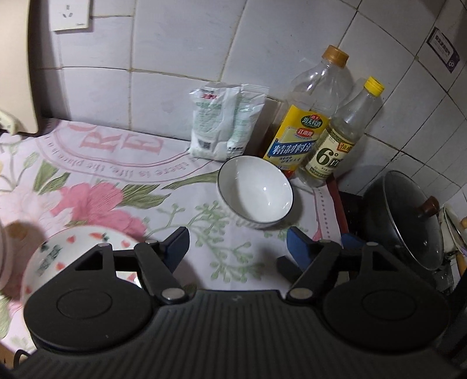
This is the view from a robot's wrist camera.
Grasp planning: width of the white packet seen at x=214, y=100, in cm? -> 6.5 cm
